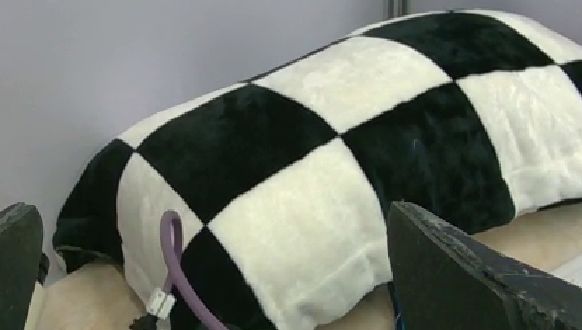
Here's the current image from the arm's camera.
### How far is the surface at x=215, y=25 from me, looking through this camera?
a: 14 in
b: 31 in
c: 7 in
b: 31 in

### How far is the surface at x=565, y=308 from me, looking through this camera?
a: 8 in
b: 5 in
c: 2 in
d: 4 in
d: 4 in

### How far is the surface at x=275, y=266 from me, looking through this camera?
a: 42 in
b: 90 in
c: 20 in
c: 20 in

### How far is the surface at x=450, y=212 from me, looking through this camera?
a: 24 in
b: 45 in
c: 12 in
a: 24 in

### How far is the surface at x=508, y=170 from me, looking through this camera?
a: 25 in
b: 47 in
a: 25 in

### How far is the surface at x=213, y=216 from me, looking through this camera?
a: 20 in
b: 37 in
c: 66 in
a: 20 in

